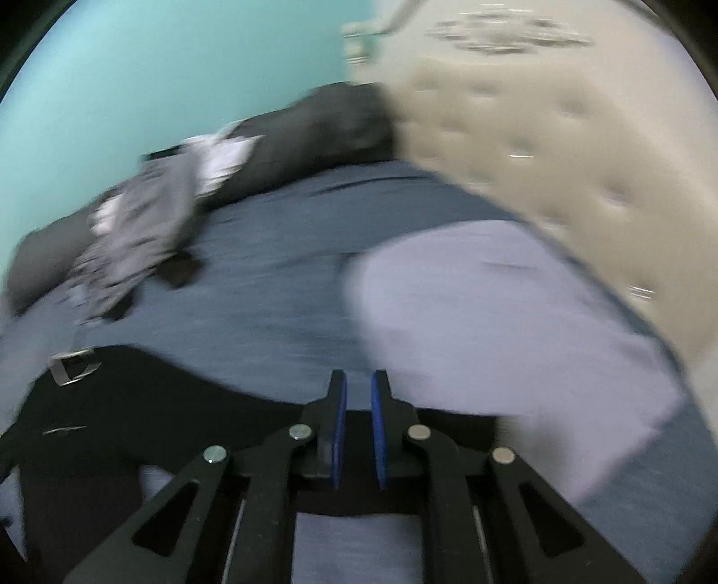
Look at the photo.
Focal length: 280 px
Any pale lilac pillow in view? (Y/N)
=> Y
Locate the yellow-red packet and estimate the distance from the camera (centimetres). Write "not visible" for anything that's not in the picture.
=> not visible
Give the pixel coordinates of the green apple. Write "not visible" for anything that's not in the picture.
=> not visible
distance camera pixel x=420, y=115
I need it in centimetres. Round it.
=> 55
